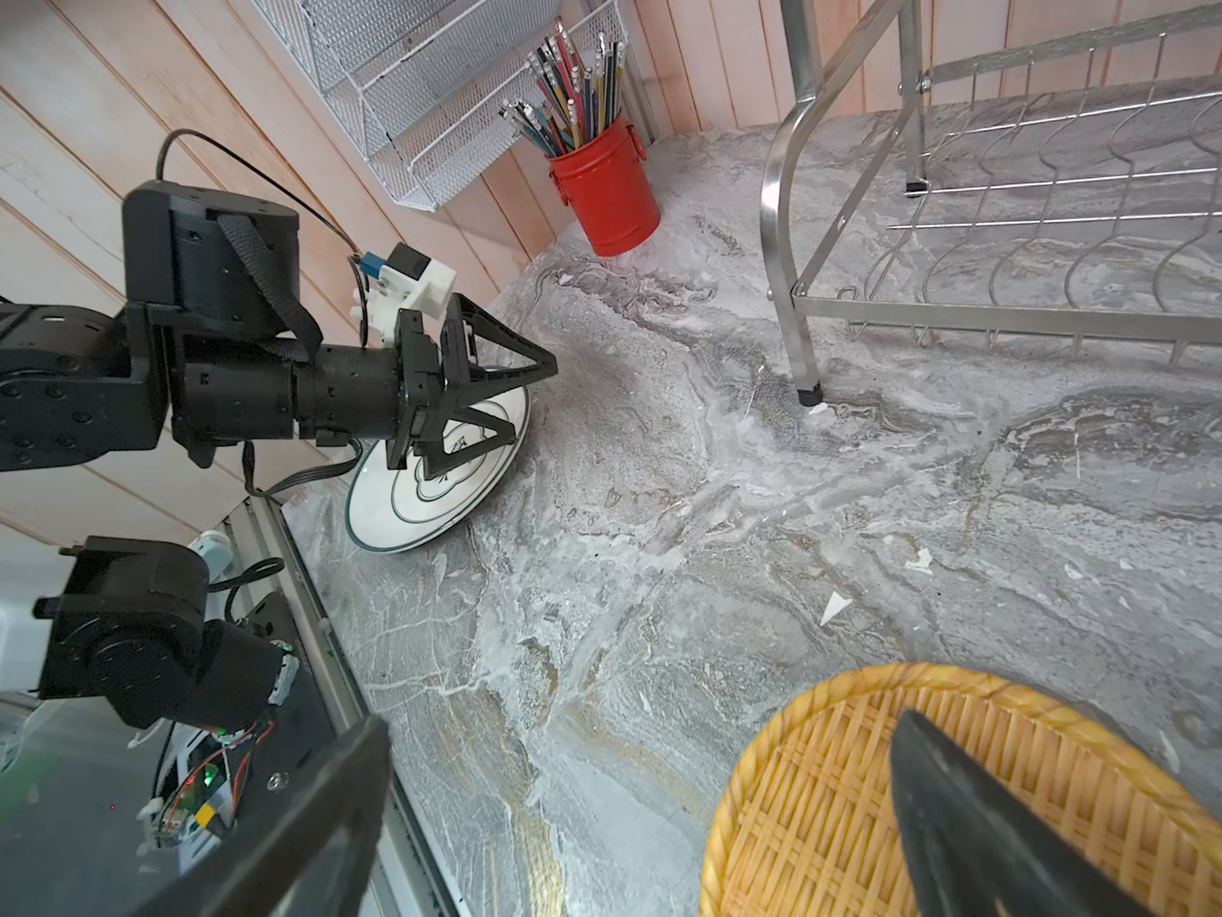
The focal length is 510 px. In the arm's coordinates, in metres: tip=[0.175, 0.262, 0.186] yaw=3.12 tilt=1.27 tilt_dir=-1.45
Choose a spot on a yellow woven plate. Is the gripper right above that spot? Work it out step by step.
Yellow woven plate: at (814, 794)
Going straight down, the gripper lands at: (804, 864)
Error right in the picture ≈ 0.009 m
Error up in the picture ≈ 0.021 m
Picture right, in the arm's axes = (cos(yaw), sin(yaw)) = (cos(3.12), sin(3.12)) = (-1.000, 0.022)
Picture up, in the arm's axes = (-sin(yaw), cos(yaw)) = (-0.022, -1.000)
Move = error right * picture right + error up * picture up = 0.009 * (-1.000, 0.022) + 0.021 * (-0.022, -1.000) = (-0.009, -0.021) m
Goal = tip + move = (0.175, 0.262) + (-0.009, -0.021) = (0.166, 0.241) m
Length of the move = sqrt((-0.009)^2 + (-0.021)^2) = 0.023 m
Lined up (within 0.02 m)? 0.023 >= 0.02, so no
